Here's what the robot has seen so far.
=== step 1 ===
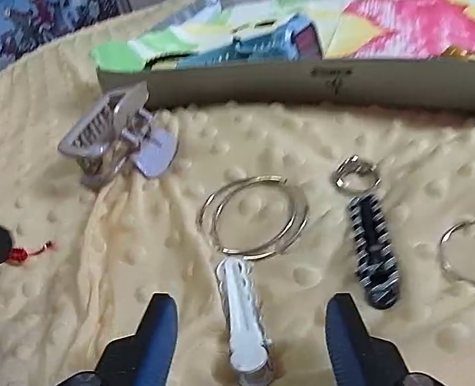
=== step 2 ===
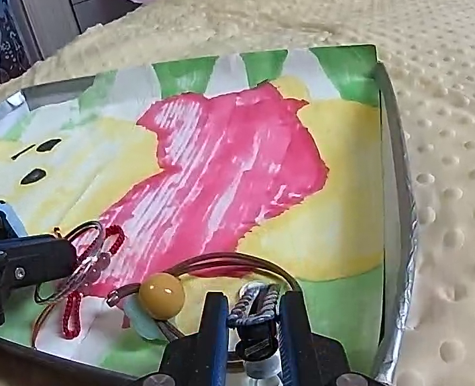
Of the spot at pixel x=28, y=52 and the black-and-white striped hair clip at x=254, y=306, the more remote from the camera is the spot at pixel x=28, y=52.
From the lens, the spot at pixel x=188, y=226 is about 21.4 centimeters away.
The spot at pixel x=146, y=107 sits 32.7 centimeters from the camera.
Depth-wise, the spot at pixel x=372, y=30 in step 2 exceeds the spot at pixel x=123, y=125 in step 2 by 8.9 centimeters.
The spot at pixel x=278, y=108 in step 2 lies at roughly 28.6 centimeters from the camera.
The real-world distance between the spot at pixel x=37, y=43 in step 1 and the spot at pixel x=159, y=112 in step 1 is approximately 89.2 centimeters.
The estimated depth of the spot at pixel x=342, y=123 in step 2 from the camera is 26.1 centimeters.
